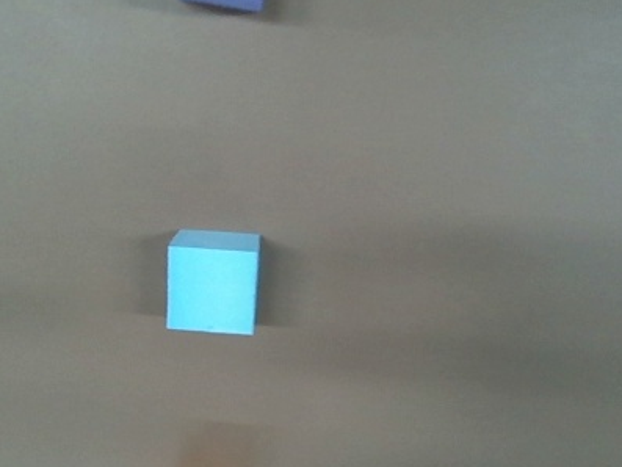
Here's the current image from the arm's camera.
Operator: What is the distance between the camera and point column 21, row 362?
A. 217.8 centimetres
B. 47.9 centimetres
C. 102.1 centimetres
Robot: B
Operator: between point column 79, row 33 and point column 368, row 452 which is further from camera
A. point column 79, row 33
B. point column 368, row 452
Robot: B
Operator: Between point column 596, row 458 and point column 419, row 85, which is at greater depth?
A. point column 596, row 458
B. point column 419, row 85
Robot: A
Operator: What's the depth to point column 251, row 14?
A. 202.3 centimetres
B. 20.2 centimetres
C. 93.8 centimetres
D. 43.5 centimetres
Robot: D
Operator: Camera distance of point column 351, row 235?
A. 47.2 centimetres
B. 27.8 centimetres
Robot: A
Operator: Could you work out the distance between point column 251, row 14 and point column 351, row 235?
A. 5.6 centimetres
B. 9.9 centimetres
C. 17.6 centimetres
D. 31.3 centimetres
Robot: C
